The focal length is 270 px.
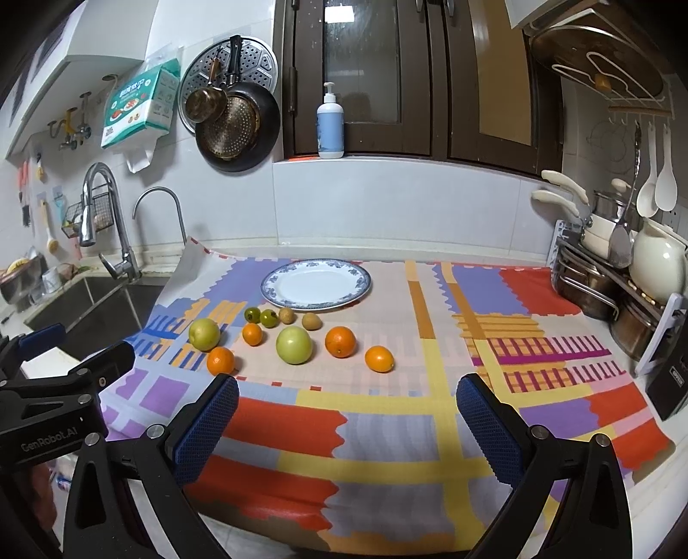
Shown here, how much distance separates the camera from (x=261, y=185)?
567 mm

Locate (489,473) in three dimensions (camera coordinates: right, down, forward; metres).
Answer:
(0.138, 0.173, 0.189)

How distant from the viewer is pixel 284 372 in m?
0.326

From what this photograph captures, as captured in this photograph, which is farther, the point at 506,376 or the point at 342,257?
the point at 342,257

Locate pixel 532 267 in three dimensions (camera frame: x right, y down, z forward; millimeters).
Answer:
(483, -75, 568)

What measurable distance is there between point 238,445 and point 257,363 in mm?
127

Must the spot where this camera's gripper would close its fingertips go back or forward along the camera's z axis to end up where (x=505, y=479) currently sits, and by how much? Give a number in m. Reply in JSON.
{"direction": "back", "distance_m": 0.069}

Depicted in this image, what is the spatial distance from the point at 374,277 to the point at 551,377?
0.394 meters

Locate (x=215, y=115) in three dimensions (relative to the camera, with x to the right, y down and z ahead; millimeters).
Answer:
(-292, -397, 430)

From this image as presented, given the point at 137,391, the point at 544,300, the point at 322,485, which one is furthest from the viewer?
the point at 544,300

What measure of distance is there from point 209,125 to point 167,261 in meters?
0.430

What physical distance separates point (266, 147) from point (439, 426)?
23.74 inches

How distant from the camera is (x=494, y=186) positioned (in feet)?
1.668

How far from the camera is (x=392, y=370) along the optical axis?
32.9 cm

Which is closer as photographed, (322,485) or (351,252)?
(322,485)

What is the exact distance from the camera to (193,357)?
0.339 metres

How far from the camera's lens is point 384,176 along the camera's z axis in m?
0.534

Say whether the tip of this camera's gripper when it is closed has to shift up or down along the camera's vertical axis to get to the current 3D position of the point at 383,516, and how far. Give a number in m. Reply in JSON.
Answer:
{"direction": "down", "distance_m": 0.150}

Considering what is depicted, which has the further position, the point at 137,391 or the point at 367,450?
the point at 137,391

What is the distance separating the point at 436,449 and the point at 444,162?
0.568 m

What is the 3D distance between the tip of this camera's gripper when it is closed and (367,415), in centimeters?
16.9

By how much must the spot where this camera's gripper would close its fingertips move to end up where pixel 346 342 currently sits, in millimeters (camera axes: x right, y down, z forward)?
(-3, 23, 205)

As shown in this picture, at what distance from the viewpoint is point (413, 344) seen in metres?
0.373

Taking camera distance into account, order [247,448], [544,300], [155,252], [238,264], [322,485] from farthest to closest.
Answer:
[155,252], [238,264], [544,300], [247,448], [322,485]

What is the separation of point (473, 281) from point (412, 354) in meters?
0.292

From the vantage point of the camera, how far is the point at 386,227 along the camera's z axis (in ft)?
1.945

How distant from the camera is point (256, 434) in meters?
0.241
